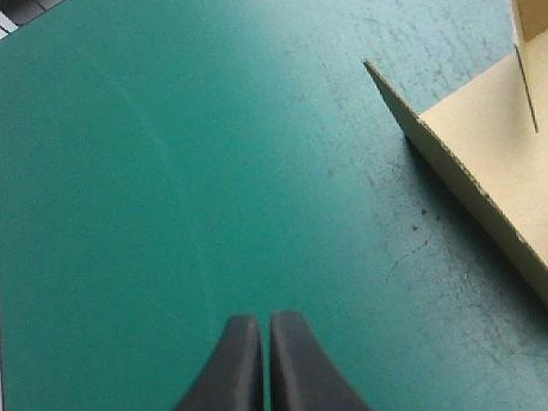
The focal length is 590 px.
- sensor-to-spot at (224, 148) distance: 49.9 cm
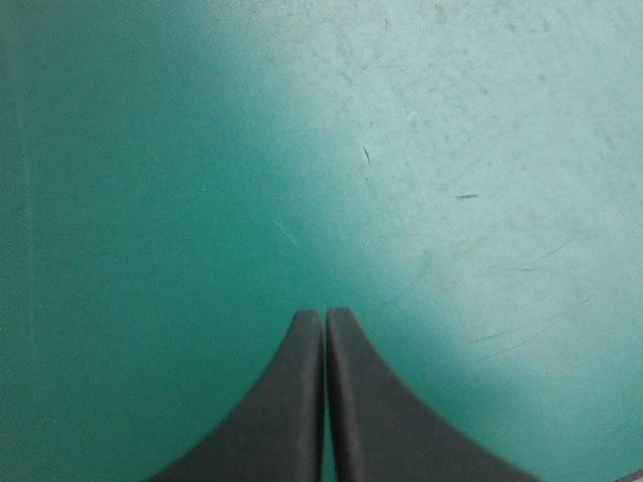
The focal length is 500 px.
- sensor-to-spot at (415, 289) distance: 22.6 cm
